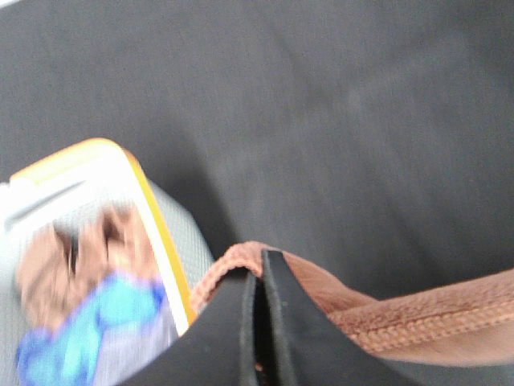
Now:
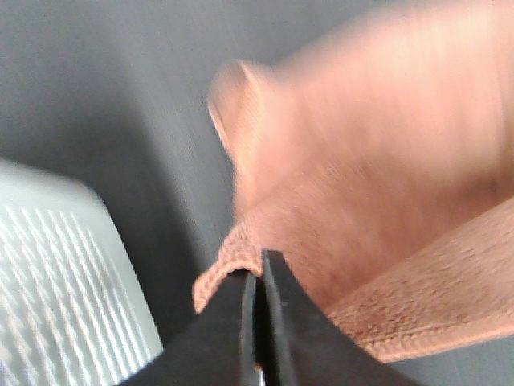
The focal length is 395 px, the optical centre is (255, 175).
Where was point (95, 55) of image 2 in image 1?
[189, 165]
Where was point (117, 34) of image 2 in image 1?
[200, 153]
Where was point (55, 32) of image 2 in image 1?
[168, 155]
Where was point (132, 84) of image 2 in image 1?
[208, 176]
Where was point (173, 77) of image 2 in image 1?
[229, 172]
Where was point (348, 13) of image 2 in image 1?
[314, 135]
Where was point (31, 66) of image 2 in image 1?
[157, 172]
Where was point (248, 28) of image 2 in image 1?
[265, 146]
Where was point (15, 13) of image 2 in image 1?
[148, 147]
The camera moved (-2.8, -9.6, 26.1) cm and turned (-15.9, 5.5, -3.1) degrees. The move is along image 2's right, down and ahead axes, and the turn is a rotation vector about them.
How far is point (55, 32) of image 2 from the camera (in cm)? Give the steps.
Match in image 1: (168, 155)
Lens distortion: small
Corrected for the turn = (168, 155) rotated by (15.9, -5.5, 3.1) degrees = (125, 32)
Disparity in x = 125 - 55 = 70 px
Pixels from centre = 125 - 255 = -130 px
Depth = (focal length * move right - pixels from centre * move ahead) / disparity = (395 * (-2.8) - (-130) * 26.1) / 70 = (-1106 - (-3393)) / 70 = 2287 / 70 = 32.7 cm
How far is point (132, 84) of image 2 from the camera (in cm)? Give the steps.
Match in image 1: (208, 176)
Lens distortion: small
Corrected for the turn = (208, 176) rotated by (15.9, -5.5, 3.1) degrees = (169, 59)
Disparity in x = 169 - 132 = 37 px
Pixels from centre = 169 - 255 = -86 px
Depth = (focal length * move right - pixels from centre * move ahead) / disparity = (395 * (-2.8) - (-86) * 26.1) / 37 = (-1106 - (-2244.6)) / 37 = 1138.6 / 37 = 30.8 cm
